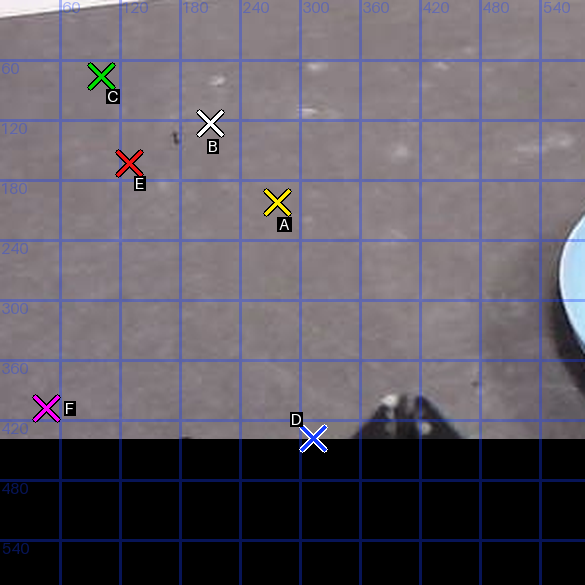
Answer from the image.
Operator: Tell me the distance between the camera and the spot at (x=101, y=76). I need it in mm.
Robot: around 620 mm
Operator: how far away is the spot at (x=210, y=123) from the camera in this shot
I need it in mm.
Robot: around 533 mm
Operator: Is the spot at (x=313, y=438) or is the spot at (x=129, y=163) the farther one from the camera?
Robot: the spot at (x=129, y=163)
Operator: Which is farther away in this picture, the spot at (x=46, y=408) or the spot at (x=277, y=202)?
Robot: the spot at (x=277, y=202)
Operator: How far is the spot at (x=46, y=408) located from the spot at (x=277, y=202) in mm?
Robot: around 157 mm
